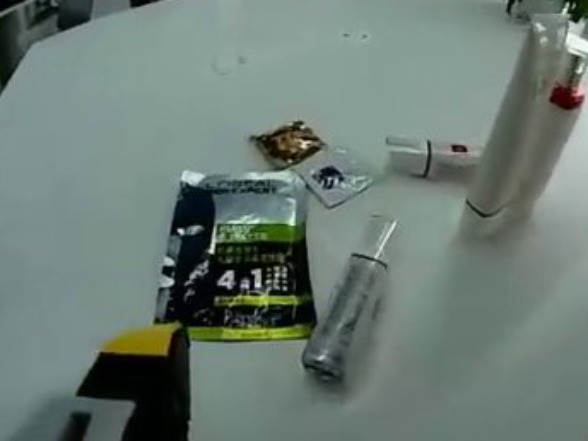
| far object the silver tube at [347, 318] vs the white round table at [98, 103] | the white round table |
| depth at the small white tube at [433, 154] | 12.1 inches |
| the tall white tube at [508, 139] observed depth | 7.7 inches |
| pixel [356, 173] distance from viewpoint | 13.2 inches |
